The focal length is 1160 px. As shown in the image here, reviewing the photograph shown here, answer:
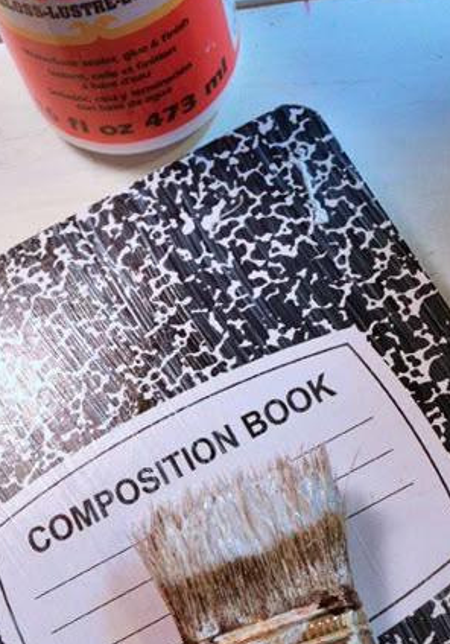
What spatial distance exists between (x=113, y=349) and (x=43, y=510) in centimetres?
7

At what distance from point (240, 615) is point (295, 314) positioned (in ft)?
0.41

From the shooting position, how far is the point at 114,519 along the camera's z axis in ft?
1.34

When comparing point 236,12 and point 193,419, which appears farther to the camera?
point 236,12

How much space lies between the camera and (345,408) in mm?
419

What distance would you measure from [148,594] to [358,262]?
0.48 ft

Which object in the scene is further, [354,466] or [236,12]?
[236,12]

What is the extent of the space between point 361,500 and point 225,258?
0.36 feet

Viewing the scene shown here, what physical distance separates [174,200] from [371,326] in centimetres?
9

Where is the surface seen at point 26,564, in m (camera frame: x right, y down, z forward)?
(-0.07, 0.09, 0.41)

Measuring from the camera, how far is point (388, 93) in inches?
19.3

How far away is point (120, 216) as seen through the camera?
0.46m

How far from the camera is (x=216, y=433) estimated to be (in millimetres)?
420

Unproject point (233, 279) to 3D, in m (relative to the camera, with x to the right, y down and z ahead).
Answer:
(0.00, -0.02, 0.44)

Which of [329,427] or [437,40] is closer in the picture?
[329,427]

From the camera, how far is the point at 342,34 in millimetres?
508

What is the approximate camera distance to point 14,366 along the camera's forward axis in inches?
17.3

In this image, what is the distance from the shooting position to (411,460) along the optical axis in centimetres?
41

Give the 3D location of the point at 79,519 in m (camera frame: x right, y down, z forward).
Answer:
(-0.05, 0.07, 0.41)

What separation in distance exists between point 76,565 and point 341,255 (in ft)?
0.50

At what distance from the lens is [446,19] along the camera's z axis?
0.50 meters
